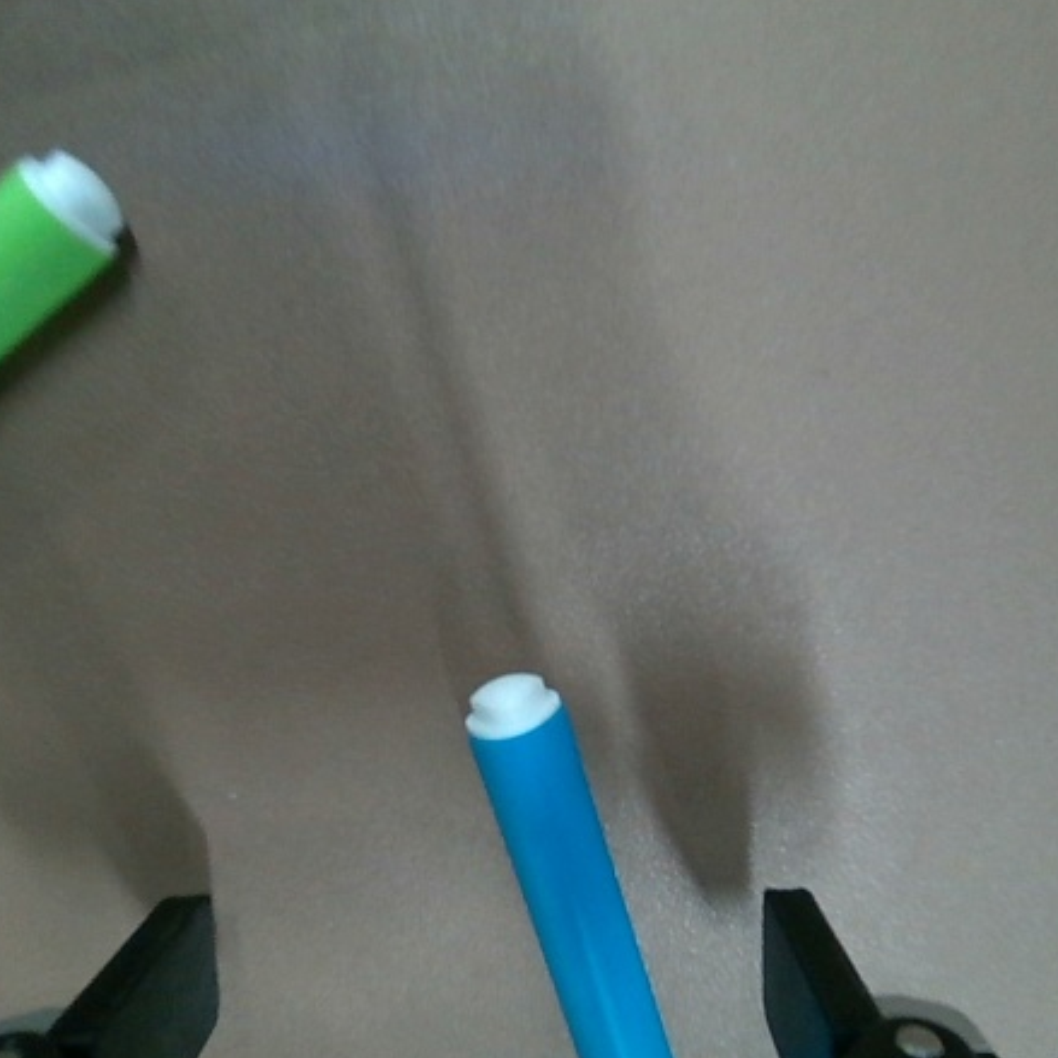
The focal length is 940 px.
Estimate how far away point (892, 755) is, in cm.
15.2
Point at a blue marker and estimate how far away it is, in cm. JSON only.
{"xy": [567, 919], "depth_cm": 14.3}
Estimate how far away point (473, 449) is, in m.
0.139
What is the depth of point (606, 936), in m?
0.145
